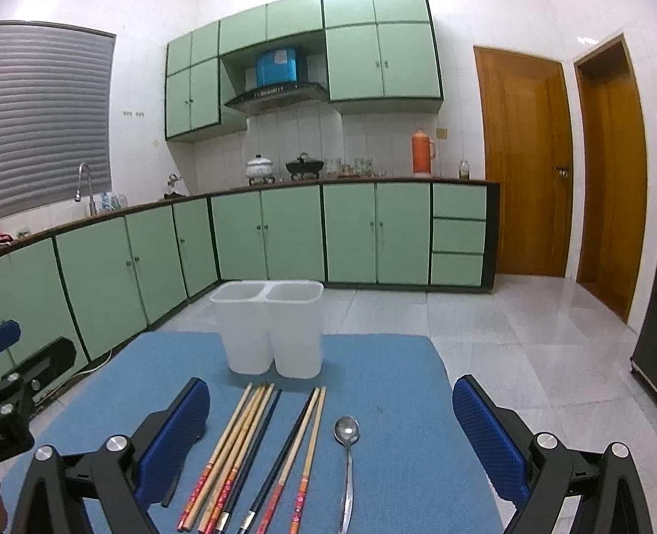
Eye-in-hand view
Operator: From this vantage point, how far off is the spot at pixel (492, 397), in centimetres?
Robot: 95.9
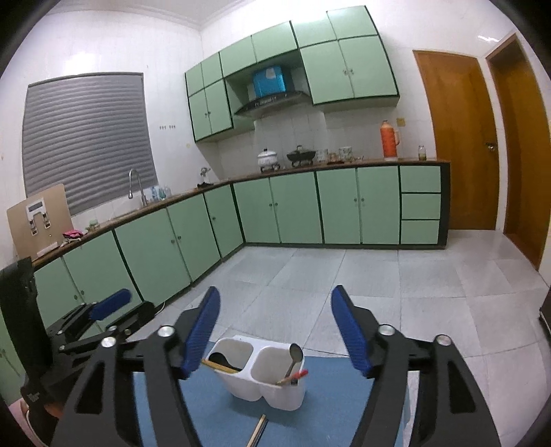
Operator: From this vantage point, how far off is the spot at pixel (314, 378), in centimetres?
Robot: 33.9
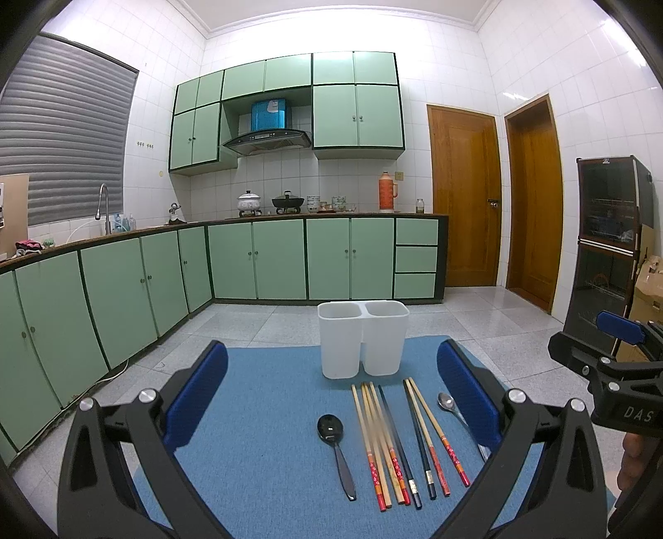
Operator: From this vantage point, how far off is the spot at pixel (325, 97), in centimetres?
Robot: 187.7
